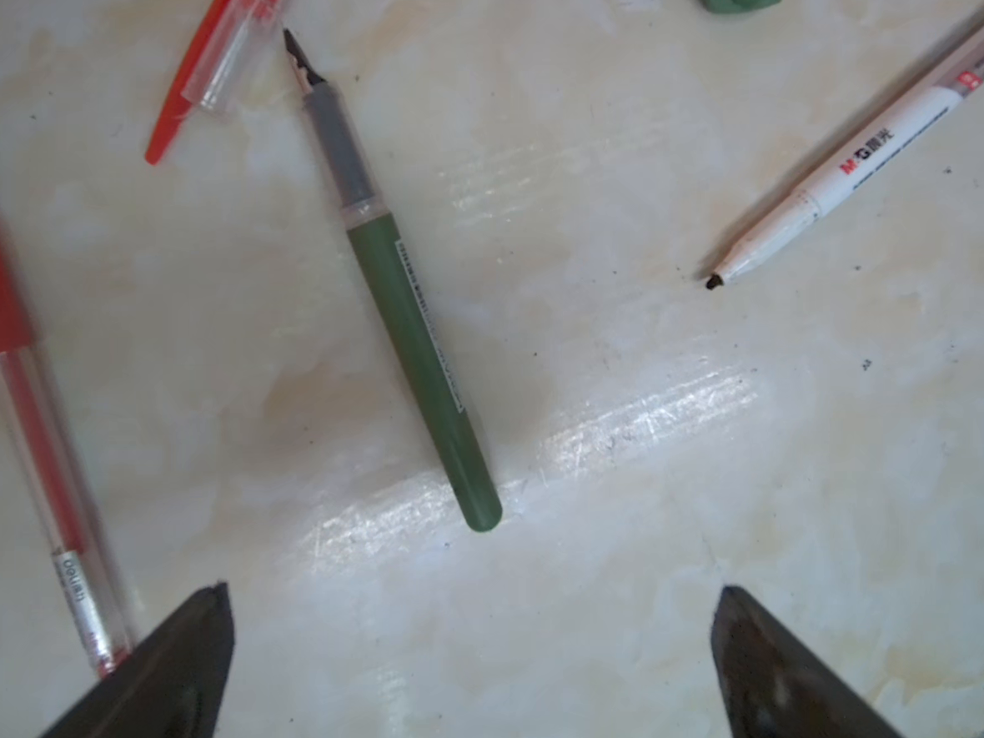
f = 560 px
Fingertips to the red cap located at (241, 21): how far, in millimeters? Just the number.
128
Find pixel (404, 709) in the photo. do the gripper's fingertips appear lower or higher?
higher
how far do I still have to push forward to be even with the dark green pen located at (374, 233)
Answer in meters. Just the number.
0.062
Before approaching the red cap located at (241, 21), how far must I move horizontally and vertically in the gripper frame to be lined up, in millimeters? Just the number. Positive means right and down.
-54, -82
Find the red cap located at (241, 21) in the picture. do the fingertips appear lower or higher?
lower
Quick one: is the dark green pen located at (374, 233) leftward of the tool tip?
yep
